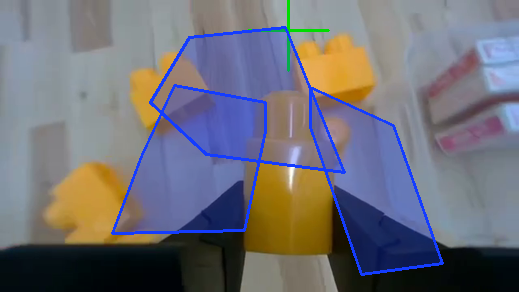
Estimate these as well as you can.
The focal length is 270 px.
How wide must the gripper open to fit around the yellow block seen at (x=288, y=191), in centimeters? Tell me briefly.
Just about 3.1 cm.
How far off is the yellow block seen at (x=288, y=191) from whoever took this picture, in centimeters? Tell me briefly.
It's 8.7 cm away.
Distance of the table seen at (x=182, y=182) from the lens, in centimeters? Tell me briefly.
The camera is 24.5 cm from the table seen at (x=182, y=182).
